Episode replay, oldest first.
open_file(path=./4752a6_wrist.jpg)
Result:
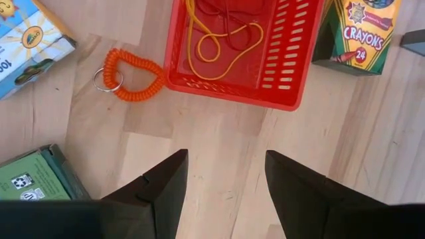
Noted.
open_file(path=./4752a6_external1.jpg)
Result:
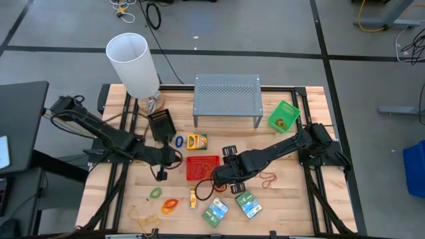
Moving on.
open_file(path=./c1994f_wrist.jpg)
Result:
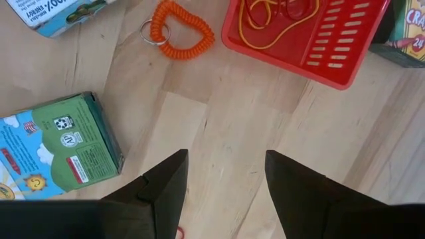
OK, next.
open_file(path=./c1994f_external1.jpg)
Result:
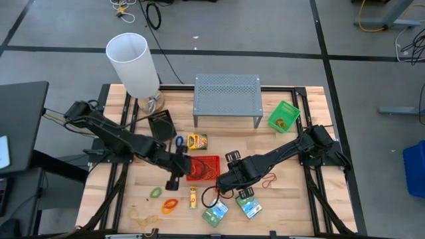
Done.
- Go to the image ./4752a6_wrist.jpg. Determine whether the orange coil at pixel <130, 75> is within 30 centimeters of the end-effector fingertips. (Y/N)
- Y.
